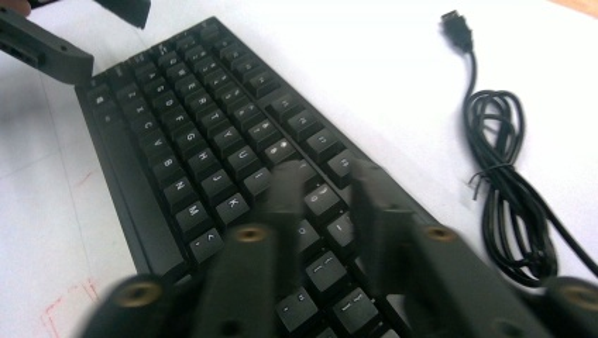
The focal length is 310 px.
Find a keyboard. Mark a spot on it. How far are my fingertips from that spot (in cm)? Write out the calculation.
Where the fingertips would meet: pixel (322, 186), depth ≈ 11.2 cm
Keyboard: pixel (198, 119), depth ≈ 19.5 cm
Forward = object depth - fingertip depth = 19.5 - 11.2 = 8.3 cm
Right of the fingertips ≈ -7.3 cm
Down from the fingertips ≈ -3.8 cm
Straight-line distance = √(forward² + right² + down²) = √(8.3² + (-7.3)² + (-3.8)²) = 11.7 cm
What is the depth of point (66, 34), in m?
0.308
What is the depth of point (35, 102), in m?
0.253
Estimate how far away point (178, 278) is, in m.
0.134
